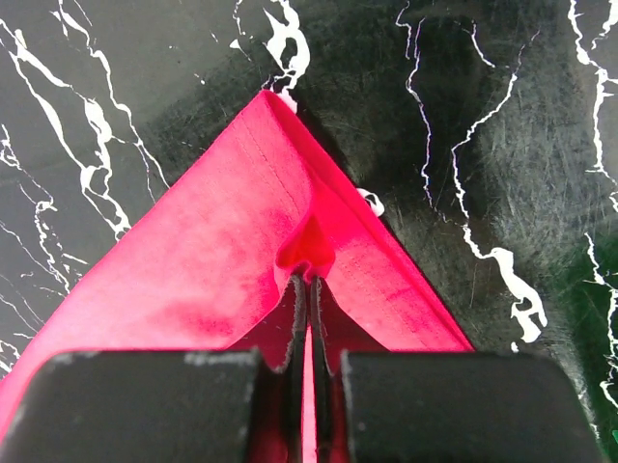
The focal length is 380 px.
(1) Along the viewing direction, how far away is the surface at 286,25? Reply in plain English.
Solution: In camera coordinates, the surface at 286,25 has a depth of 0.144m.
(2) Give me the depth of the surface at 491,129. Reply in plain English.
Solution: From where the picture was taken, the surface at 491,129 is about 0.141m away.
(3) Does the surface at 601,375 sit beyond the 0.1m mark from the camera? Reply YES or NO.
Solution: YES
(4) How far into the scene is the surface at 403,195, counting from the camera? Reply in plain English.
Solution: The distance between the lens and the surface at 403,195 is 0.161m.
(5) Distance of the surface at 418,336 relative to the surface at 221,258? Reply in plain English.
Solution: Measured in 3D, the distance from the surface at 221,258 to the surface at 418,336 is 0.106m.
(6) depth of the surface at 418,336
Reply in plain English.
Solution: The estimated depth of the surface at 418,336 from the camera is 0.188m.
(7) From where this photo was taken, how far away is the surface at 105,189? Reply in plain English.
Solution: The range from the camera to the surface at 105,189 is 0.204m.
